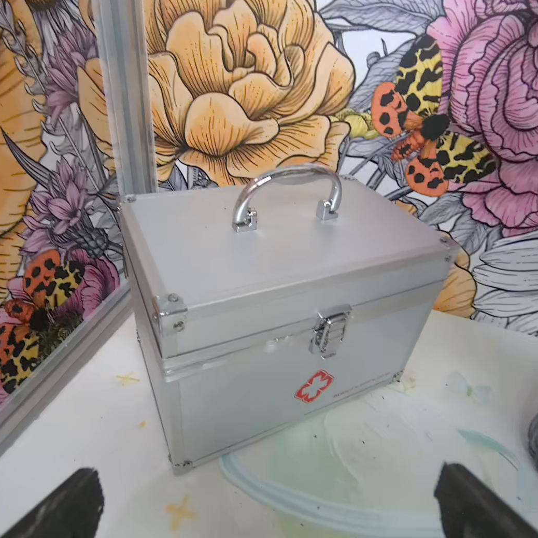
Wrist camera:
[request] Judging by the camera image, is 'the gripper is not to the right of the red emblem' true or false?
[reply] True.
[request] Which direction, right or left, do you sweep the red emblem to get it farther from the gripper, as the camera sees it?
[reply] Right.
